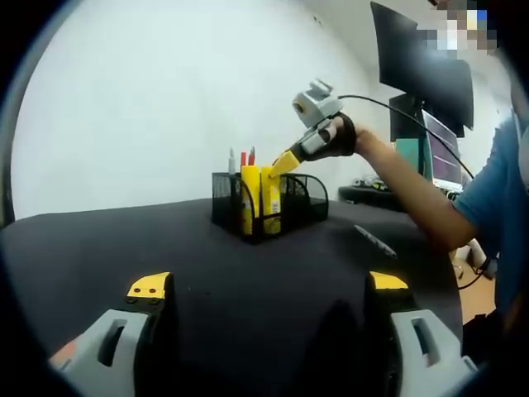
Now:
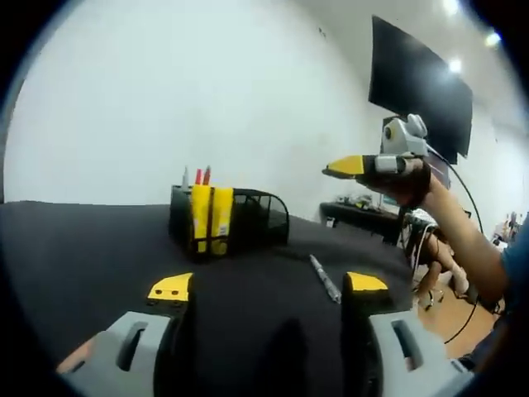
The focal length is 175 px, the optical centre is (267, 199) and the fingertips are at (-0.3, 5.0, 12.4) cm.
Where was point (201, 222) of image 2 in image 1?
[252, 203]
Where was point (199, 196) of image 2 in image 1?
[247, 176]
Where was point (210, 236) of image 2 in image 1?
[263, 216]
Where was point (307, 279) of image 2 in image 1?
[358, 248]
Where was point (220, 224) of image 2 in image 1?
[271, 202]
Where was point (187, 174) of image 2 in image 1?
[233, 157]
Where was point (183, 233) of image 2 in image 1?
[234, 217]
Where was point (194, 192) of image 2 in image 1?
[242, 173]
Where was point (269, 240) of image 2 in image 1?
[311, 217]
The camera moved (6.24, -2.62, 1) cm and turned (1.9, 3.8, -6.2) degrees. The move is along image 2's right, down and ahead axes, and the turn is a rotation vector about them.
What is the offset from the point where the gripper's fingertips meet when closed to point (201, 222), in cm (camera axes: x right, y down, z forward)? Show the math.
Match in image 1: (252, 203)
Lens distortion: too large to triangulate
Depth by eye ≈ 26.3 cm
Right of the camera ≈ -10.5 cm
Down from the camera ≈ 3.7 cm
Offset = (right, down, depth) - fingertips = (-10.5, 3.7, 26.3) - (-0.3, 5.0, 12.4) = (-10.2, -1.3, 13.9) cm
Is that point where the fingertips would close? no
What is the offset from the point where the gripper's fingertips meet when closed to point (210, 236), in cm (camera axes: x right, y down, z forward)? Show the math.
Match in image 1: (263, 216)
Lens distortion: too large to triangulate
Depth by eye ≈ 27.2 cm
Right of the camera ≈ -9.4 cm
Down from the camera ≈ 6.1 cm
Offset = (right, down, depth) - fingertips = (-9.4, 6.1, 27.2) - (-0.3, 5.0, 12.4) = (-9.1, 1.1, 14.8) cm
Is that point where the fingertips would close? no
